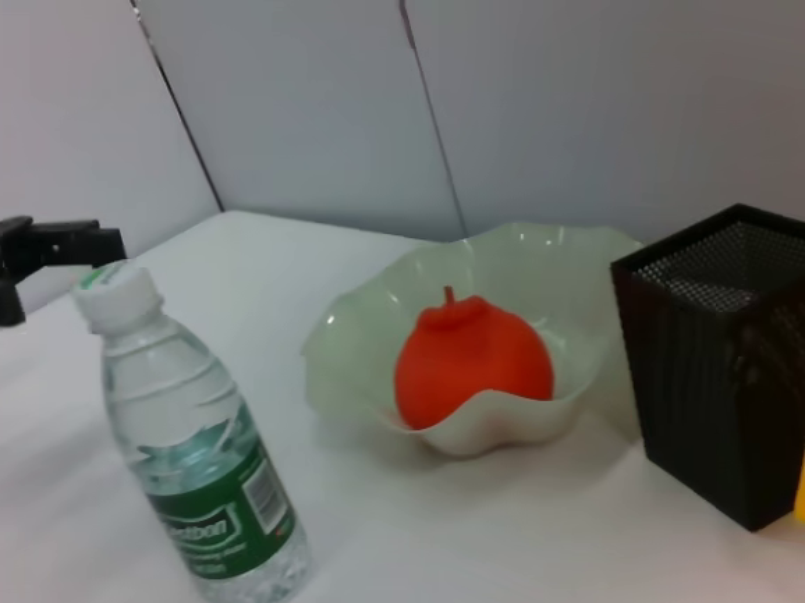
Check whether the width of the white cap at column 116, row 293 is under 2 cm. no
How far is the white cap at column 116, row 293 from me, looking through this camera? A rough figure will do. approximately 35 cm
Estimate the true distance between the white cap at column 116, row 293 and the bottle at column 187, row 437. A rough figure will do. approximately 7 cm
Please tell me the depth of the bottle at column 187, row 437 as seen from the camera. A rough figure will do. approximately 37 cm
